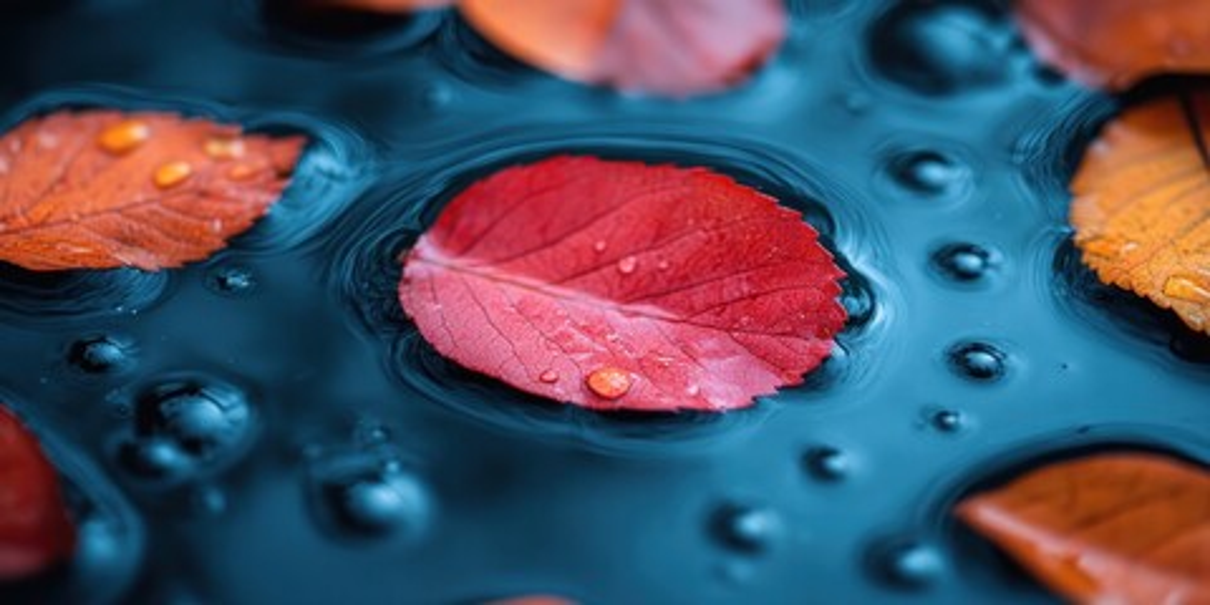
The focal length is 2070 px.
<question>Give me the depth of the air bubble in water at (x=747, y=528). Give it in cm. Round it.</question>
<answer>20 cm.</answer>
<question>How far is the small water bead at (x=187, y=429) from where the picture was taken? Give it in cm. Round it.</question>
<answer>20 cm.</answer>
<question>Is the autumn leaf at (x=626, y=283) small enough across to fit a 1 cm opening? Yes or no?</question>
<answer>No.</answer>
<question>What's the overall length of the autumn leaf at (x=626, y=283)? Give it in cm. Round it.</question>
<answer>4 cm.</answer>
